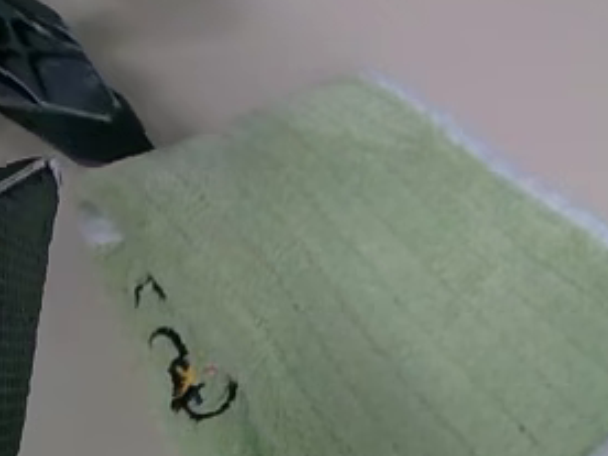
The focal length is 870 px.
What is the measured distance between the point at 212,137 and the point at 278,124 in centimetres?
2.5

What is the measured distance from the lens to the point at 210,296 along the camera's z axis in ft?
0.851

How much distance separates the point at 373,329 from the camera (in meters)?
0.252

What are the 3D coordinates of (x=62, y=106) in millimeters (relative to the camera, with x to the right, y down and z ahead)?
(-69, -35, 245)

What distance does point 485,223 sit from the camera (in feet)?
0.939

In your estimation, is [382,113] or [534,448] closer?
[534,448]

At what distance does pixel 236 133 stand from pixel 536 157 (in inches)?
4.21

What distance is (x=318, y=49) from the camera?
35.5 centimetres

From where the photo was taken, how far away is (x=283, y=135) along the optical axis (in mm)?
311

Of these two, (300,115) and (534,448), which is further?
(300,115)

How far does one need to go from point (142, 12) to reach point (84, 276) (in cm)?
14.9

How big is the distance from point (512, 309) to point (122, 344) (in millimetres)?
113

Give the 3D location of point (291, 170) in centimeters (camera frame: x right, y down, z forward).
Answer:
(-0.4, -2.0, 29.7)

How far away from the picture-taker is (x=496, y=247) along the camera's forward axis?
0.279 m

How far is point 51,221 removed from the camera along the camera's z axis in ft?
0.330

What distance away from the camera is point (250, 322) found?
0.831 feet

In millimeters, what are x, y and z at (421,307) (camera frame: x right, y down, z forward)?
(35, 23, 259)

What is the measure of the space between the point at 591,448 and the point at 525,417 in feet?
0.057

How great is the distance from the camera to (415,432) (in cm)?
23.0

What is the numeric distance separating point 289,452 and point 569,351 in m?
0.085
